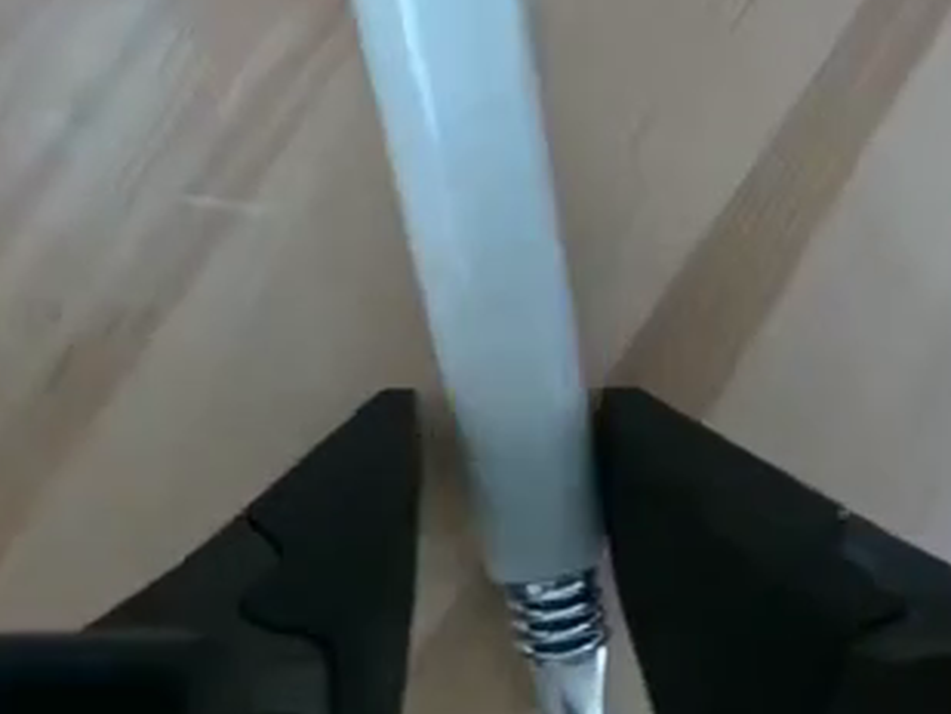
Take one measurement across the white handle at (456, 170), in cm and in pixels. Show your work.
Real span ≈ 1.5 cm
Opposite edges: (394, 181), (546, 156)
Span in pixels = √((546 - 394)² + (181 - 156)²) = 154 px
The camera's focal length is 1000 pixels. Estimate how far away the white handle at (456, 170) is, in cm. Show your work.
Distance from the camera = focal length · real span / span in pixels = 1000 · 1.5 / 154 = 9.7 cm
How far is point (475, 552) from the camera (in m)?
0.105
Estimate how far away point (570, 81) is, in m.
0.104
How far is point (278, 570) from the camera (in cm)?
6.6
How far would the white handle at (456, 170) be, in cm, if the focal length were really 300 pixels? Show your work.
Distance from the camera = focal length · real span / span in pixels = 300 · 1.5 / 154 = 2.9 cm
